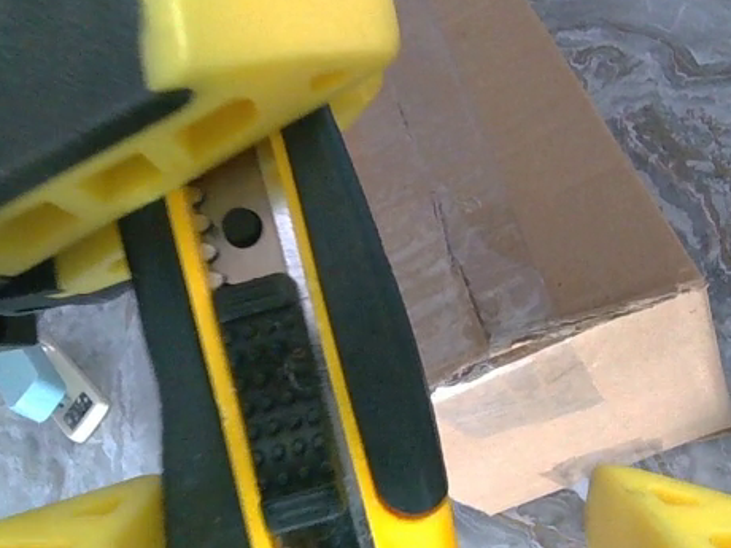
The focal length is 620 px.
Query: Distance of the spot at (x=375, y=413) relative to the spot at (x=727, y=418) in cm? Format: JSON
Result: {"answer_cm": 26.2}
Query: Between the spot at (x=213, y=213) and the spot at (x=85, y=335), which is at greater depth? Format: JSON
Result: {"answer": "spot at (x=85, y=335)"}
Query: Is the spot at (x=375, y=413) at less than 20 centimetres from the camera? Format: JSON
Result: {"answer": true}
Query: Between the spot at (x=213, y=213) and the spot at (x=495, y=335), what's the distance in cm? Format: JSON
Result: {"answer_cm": 12.7}
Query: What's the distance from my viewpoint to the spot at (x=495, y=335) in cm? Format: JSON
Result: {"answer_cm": 19.5}
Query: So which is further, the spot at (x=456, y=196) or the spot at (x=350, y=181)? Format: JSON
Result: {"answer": "spot at (x=456, y=196)"}
